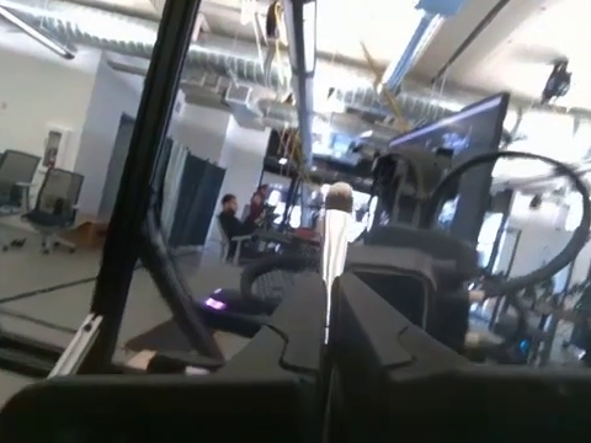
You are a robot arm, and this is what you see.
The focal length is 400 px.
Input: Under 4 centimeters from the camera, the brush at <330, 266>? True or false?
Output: False.
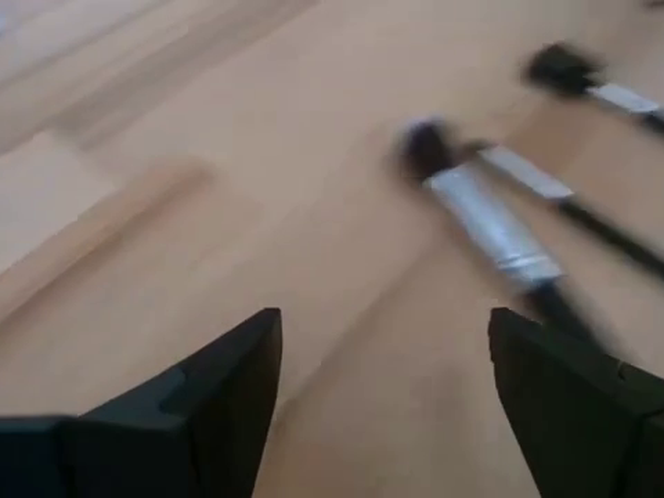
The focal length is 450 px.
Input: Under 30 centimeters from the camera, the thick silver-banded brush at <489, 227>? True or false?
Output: True.
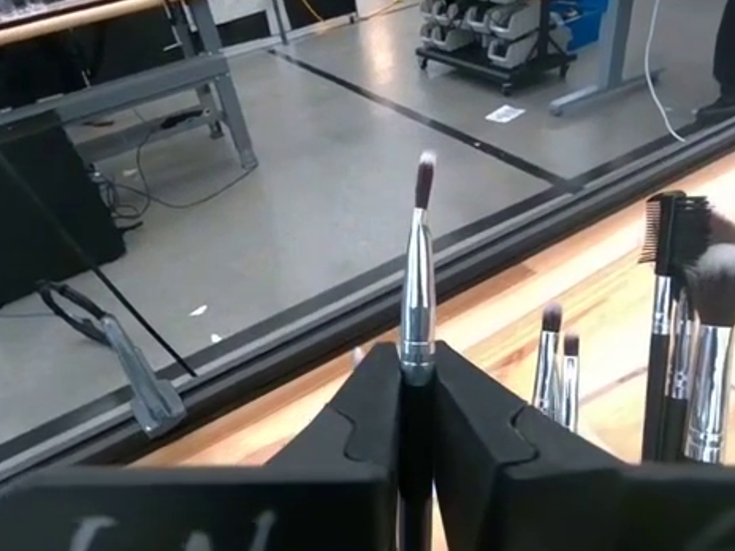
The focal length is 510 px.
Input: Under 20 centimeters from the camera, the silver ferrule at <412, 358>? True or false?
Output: True.
